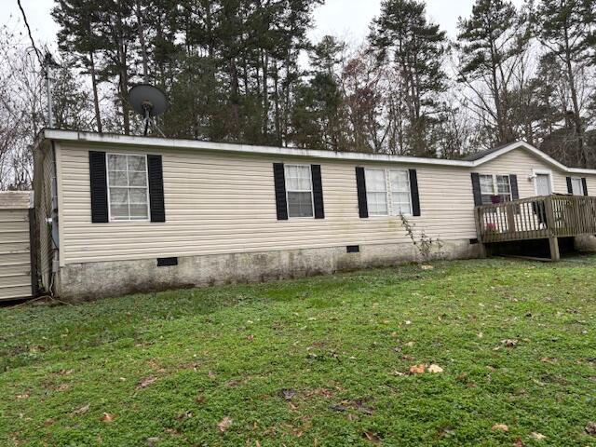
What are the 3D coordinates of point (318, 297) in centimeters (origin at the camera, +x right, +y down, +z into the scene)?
(33, 121, 661)

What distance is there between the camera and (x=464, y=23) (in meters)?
22.0

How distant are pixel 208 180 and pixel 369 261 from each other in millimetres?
4638

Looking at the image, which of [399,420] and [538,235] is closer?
[399,420]

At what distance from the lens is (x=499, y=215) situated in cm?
1185

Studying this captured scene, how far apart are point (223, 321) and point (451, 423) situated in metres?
3.34

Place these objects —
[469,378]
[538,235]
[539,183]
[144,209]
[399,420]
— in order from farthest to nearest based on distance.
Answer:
1. [539,183]
2. [538,235]
3. [144,209]
4. [469,378]
5. [399,420]

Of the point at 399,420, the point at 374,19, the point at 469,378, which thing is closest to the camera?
the point at 399,420

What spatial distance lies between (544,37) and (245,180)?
21623 mm

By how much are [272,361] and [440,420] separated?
5.16 feet

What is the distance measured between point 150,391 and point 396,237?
881cm

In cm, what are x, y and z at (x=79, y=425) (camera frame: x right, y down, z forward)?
(-147, 136, 272)

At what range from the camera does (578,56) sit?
72.3 ft

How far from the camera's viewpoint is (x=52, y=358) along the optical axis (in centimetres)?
421

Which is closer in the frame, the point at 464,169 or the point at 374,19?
the point at 464,169

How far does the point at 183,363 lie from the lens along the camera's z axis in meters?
3.74

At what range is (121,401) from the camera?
3023mm

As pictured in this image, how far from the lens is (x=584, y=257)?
11023mm

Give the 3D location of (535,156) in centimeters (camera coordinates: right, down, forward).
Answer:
(817, -230, 1394)

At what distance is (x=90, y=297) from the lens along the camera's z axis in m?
7.44

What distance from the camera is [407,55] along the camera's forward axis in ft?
68.7

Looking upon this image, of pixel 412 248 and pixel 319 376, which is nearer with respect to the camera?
pixel 319 376

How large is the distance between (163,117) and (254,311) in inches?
443
